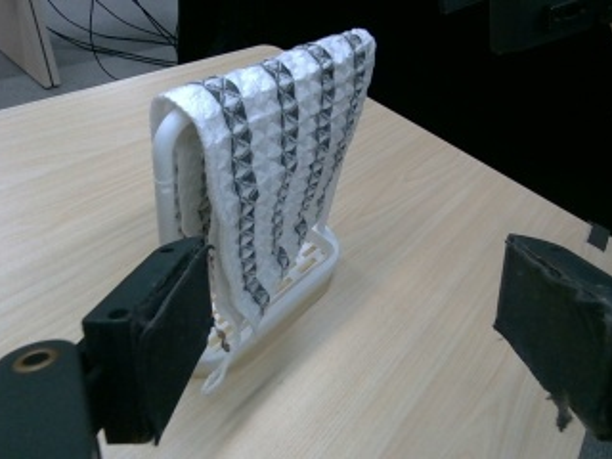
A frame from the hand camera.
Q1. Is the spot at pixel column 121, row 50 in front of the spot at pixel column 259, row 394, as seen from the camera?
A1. no

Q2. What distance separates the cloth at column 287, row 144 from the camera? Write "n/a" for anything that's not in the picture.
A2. 20.3 centimetres

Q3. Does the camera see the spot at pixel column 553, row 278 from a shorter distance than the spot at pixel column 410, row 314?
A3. yes

